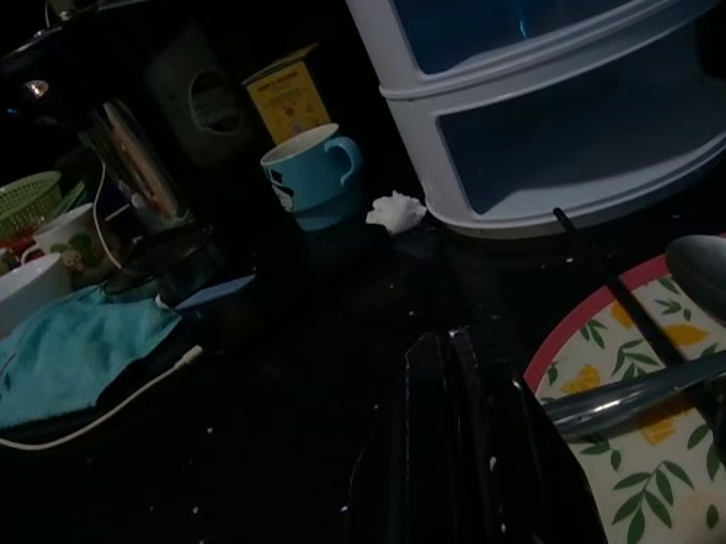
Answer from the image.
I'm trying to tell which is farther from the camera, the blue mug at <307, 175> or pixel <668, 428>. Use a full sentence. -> Of the blue mug at <307, 175> and pixel <668, 428>, the one sitting further away is the blue mug at <307, 175>.
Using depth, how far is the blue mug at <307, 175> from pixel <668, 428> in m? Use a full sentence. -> A string stretched from the blue mug at <307, 175> to pixel <668, 428> would measure 0.418m.
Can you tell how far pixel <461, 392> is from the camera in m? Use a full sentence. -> Pixel <461, 392> lies at roughly 0.083m from the camera.
